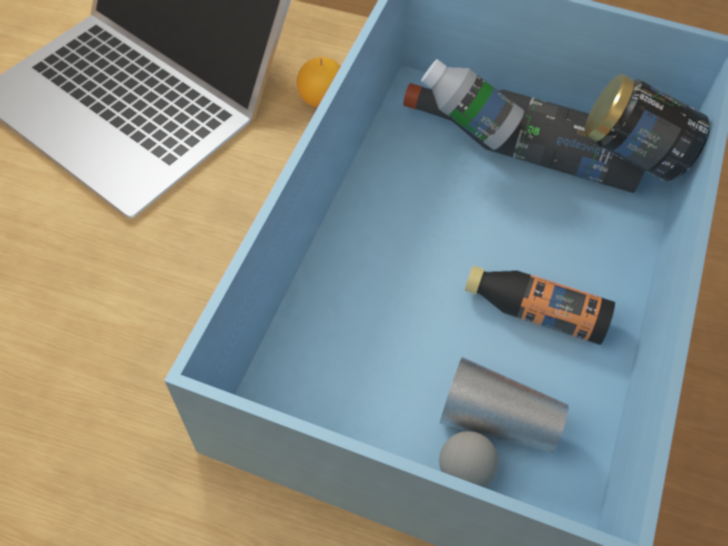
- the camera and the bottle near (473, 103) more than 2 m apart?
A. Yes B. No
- B.
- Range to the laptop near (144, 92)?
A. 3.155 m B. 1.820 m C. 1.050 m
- C.
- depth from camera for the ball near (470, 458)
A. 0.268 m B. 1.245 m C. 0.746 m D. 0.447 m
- C.
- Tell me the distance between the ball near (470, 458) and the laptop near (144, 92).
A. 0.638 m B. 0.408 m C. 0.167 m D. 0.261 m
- A.
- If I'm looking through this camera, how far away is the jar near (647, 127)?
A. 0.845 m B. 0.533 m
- A.
